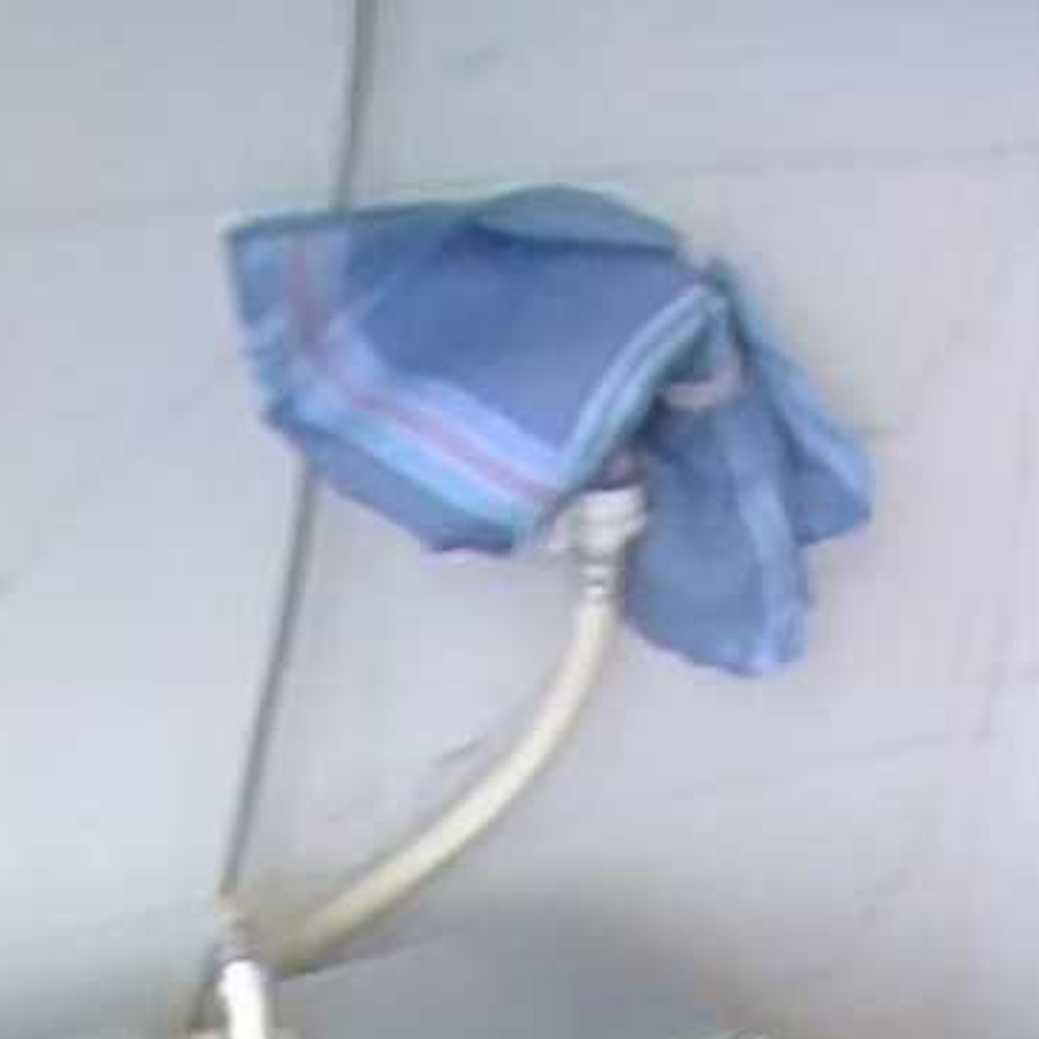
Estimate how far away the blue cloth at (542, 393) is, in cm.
81.8
